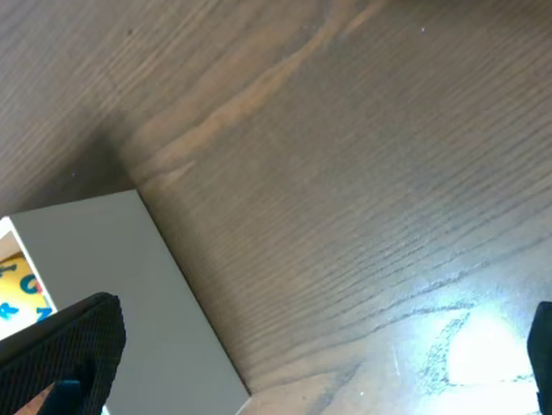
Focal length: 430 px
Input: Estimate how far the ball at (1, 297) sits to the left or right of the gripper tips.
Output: 22 cm to the left.
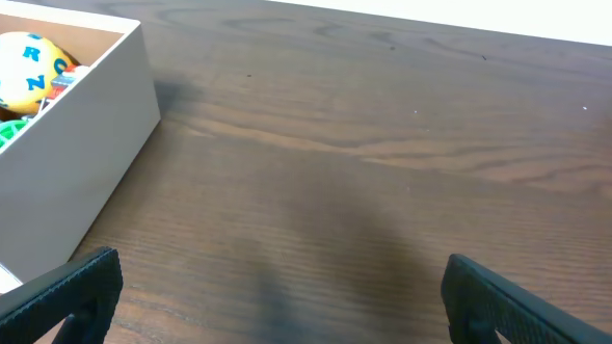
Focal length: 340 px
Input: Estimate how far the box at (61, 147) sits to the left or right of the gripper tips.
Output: 13 cm to the left.
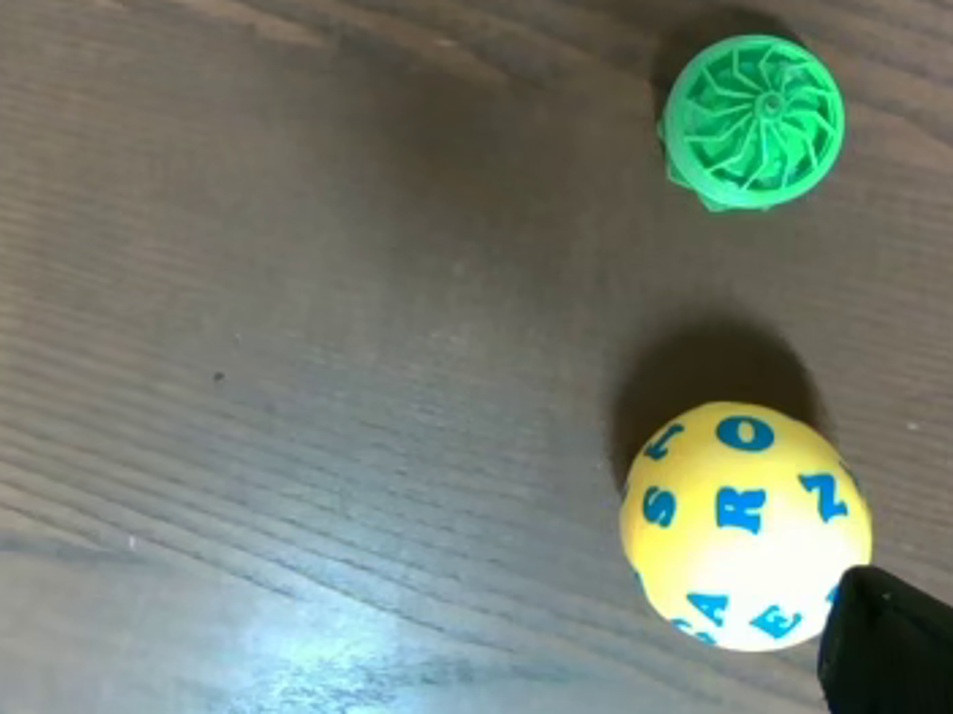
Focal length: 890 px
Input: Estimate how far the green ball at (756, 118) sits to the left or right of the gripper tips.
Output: 11 cm to the right.
